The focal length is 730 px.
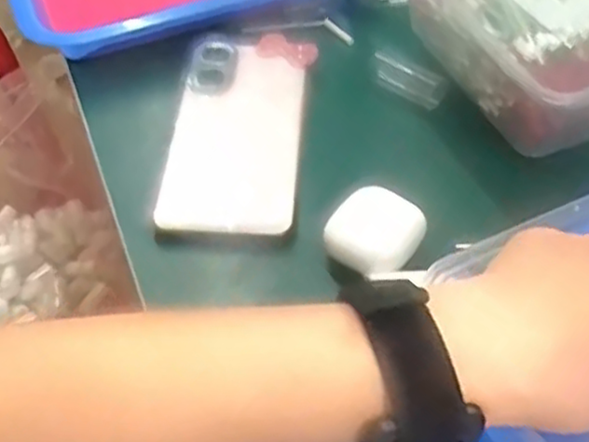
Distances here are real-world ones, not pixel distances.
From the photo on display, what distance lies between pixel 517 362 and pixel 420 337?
32 mm

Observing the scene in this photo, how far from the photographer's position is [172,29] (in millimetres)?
524

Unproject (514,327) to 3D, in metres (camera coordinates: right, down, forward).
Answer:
(0.069, 0.033, 0.233)

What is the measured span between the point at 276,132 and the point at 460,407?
0.267 m

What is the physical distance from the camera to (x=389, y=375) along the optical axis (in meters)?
0.222

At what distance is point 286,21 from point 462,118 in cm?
15.5

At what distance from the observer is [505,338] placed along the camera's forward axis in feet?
0.755

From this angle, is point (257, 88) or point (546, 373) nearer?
point (546, 373)

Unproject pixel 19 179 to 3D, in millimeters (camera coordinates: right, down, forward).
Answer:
(-393, -59, 1026)

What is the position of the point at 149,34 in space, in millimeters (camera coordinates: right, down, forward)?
(-103, -132, 516)

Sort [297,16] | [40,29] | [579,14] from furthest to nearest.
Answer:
[297,16]
[40,29]
[579,14]

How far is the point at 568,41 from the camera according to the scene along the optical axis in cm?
38.9

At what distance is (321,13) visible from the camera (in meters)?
0.536

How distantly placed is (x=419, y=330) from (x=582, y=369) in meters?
0.056

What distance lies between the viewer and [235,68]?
0.489 meters

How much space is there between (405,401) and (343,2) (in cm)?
38.9

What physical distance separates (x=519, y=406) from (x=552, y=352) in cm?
2.0

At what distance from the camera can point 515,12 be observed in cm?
41.6

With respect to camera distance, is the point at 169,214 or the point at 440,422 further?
the point at 169,214

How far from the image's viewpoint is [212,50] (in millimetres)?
497

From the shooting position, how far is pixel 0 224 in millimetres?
984

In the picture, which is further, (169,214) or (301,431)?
(169,214)

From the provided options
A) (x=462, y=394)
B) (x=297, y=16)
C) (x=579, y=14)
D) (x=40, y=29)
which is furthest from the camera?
(x=297, y=16)
